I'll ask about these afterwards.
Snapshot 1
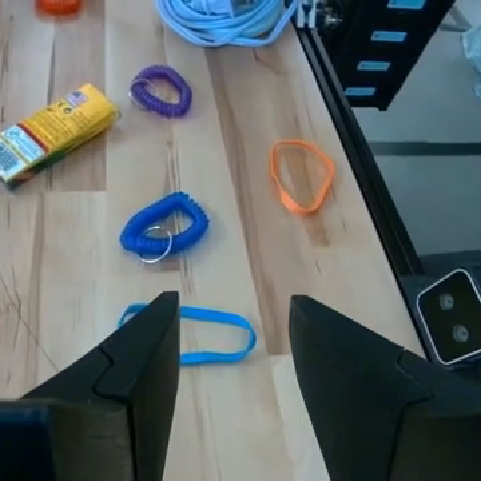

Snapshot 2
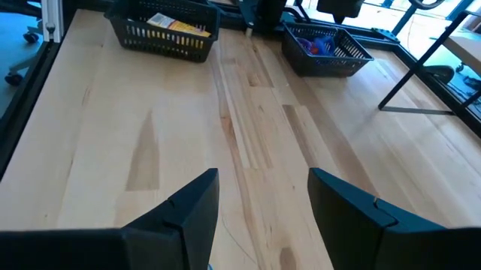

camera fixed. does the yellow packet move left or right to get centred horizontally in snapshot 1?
right
